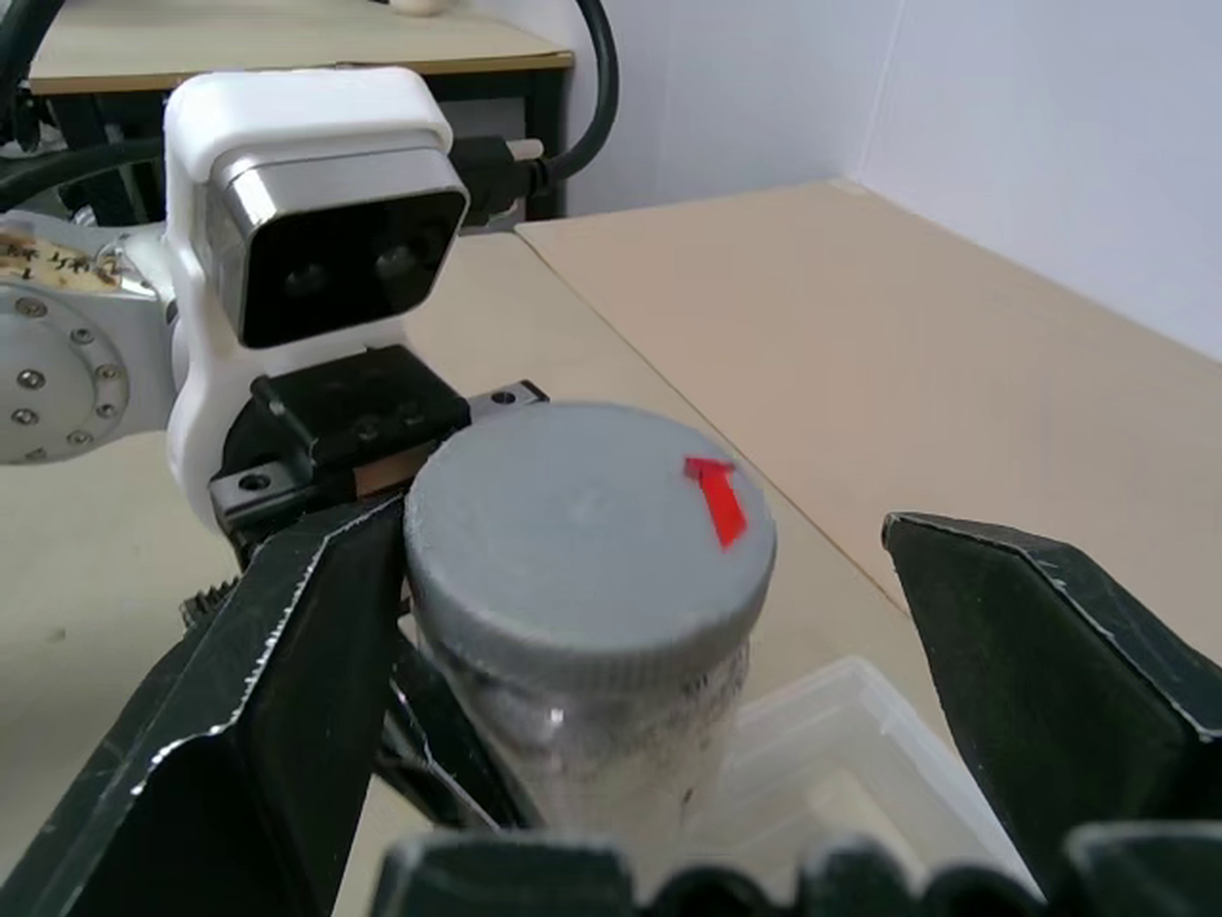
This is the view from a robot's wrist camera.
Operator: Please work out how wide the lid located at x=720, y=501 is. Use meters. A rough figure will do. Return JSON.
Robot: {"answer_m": 0.05}
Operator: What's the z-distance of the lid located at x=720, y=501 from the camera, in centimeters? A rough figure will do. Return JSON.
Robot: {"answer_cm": 10}
